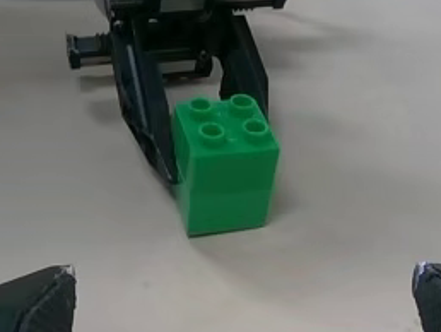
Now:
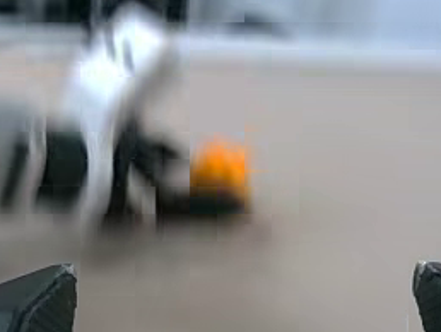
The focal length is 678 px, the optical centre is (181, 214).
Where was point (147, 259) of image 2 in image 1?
out of view
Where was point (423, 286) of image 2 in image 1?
on the gripper
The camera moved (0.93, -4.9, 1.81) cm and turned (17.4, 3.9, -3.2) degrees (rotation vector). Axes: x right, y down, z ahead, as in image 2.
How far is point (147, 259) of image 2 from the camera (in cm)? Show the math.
In image 1: out of view, so can't triangulate
Estimated depth: about 39.5 cm
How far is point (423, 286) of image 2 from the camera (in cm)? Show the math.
In image 1: it moves with the camera, so can't triangulate
Estimated depth: about 10.4 cm
